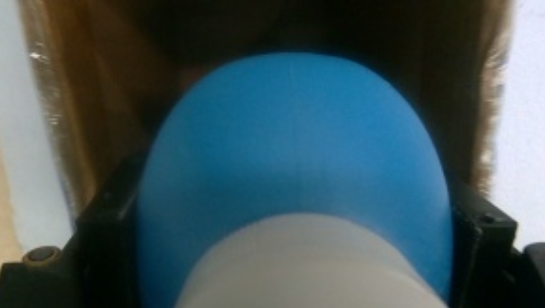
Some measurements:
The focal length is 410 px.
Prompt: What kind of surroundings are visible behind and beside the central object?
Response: There is a dark brown, box-like interior with pale surfaces on either side.

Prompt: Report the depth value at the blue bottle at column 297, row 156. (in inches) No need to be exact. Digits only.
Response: 3

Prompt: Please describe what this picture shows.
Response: The picture shows a large, smooth blue object with a rounded end and a whitish rounded part in front of it, between black gripper parts and against a dark brown, box-like interior.

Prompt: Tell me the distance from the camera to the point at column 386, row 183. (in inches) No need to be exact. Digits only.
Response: 3

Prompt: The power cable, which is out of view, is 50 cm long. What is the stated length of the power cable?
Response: 50 cm

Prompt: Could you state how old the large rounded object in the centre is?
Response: Its age cannot be determined from the photograph.

